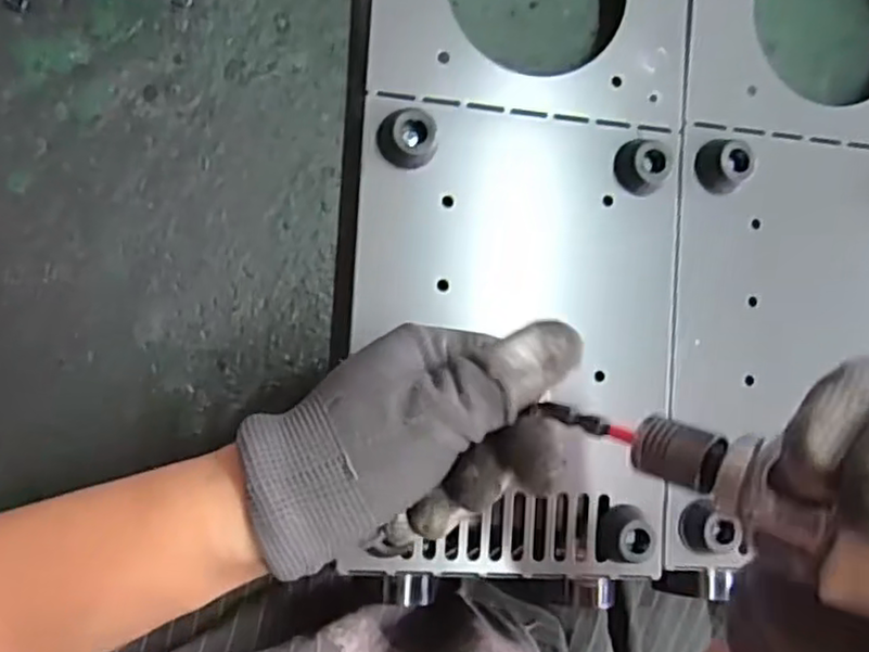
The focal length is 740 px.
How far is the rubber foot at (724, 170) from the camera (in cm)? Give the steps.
Edges: (694, 166), (754, 166)
Real span ≈ 2.8 cm
Apparent span = 754 − 694 = 60 px
Distance = focal length × real span ÷ apparent span = 740 × 2.8 ÷ 60 = 34.5 cm
